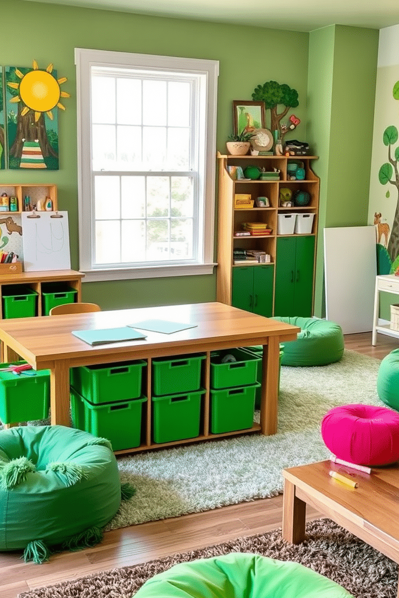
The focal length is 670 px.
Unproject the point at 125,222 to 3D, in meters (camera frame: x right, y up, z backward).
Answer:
(-0.66, 0.69, -6.01)

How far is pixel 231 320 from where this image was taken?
13.4 feet

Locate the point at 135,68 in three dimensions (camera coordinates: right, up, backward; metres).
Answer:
(-0.55, 1.99, -5.73)

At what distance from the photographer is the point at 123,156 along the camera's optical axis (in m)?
5.90

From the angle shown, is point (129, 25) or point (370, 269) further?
point (370, 269)

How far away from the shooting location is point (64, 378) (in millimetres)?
3308

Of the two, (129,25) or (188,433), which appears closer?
(188,433)

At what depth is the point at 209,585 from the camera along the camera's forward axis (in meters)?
1.99

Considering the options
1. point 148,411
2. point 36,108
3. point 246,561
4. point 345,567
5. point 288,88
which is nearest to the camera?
point 246,561

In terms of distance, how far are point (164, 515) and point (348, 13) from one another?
4633 mm

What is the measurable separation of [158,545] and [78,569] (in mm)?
339

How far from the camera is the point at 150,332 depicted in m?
3.72

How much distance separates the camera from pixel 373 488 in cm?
255

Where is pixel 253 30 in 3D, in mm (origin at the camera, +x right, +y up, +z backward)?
(503, 2514, -6243)

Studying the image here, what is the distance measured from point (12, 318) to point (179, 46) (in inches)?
115

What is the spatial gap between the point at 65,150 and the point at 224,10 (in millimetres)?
1789

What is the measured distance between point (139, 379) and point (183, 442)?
1.61ft

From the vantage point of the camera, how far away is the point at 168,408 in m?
3.64

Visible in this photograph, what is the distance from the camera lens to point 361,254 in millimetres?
6595

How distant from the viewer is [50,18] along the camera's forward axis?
17.6 feet

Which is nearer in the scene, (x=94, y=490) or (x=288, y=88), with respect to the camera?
(x=94, y=490)

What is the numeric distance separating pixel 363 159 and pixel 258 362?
10.8 ft

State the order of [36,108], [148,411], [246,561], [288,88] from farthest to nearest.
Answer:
1. [288,88]
2. [36,108]
3. [148,411]
4. [246,561]
